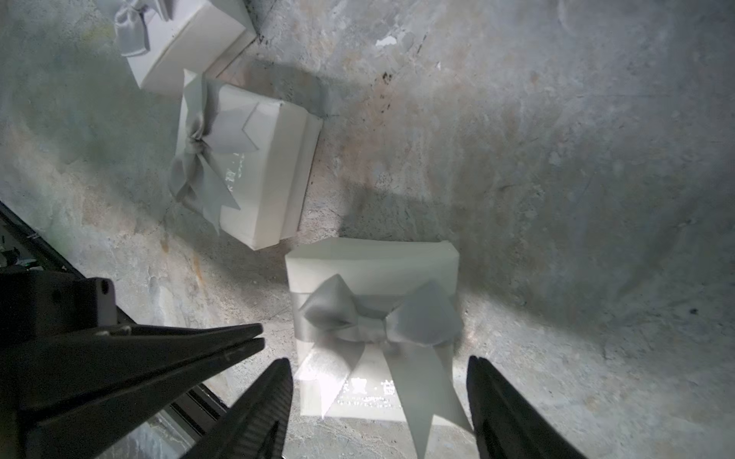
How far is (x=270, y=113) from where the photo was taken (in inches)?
4.96

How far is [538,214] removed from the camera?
0.123 metres

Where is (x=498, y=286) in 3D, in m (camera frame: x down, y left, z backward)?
(0.028, -0.064, -0.133)

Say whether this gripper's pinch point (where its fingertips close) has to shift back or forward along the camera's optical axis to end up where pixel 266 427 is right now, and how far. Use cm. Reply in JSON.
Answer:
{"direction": "back", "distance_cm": 1.9}

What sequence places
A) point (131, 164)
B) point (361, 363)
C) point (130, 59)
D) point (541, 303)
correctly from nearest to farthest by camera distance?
point (361, 363)
point (541, 303)
point (130, 59)
point (131, 164)

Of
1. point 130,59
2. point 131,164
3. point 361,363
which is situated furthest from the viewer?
point 131,164

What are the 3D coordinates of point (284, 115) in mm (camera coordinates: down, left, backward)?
(-51, 44, -127)

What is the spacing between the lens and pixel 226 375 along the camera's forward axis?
21.6 cm

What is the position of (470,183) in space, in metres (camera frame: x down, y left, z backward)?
(-0.021, -0.049, -0.132)

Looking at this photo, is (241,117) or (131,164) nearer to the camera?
(241,117)

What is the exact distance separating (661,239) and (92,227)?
1.442 ft

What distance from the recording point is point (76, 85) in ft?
0.807

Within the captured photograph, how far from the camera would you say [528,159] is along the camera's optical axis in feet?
0.401

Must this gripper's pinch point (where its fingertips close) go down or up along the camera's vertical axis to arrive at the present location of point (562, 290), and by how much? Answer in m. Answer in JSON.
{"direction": "up", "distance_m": 0.022}

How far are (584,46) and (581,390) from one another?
14.8cm

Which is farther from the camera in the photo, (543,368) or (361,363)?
(543,368)

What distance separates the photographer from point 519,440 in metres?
0.062

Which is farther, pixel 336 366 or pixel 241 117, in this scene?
pixel 241 117

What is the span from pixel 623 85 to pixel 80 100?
413mm

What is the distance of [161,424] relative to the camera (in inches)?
9.89

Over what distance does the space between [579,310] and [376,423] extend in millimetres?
135

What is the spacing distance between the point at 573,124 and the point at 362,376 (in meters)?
0.137

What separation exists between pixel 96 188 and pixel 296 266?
0.931 ft

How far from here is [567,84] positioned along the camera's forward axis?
0.373ft

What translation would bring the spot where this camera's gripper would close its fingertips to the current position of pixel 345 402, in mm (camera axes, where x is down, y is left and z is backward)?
(18, 13, -13)

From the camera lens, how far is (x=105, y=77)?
0.228 metres

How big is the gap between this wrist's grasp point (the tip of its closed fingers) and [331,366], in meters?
0.020
